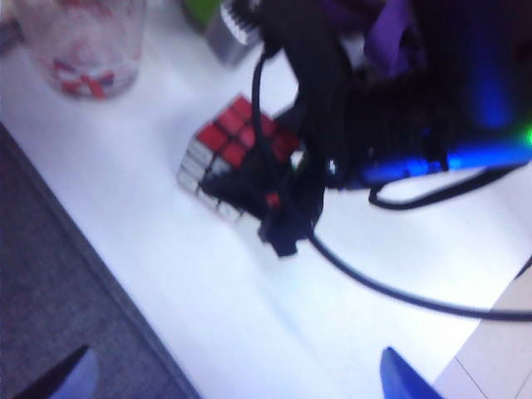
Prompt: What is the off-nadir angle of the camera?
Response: 27°

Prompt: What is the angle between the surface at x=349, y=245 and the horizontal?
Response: 0°

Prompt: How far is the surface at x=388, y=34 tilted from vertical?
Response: 66°

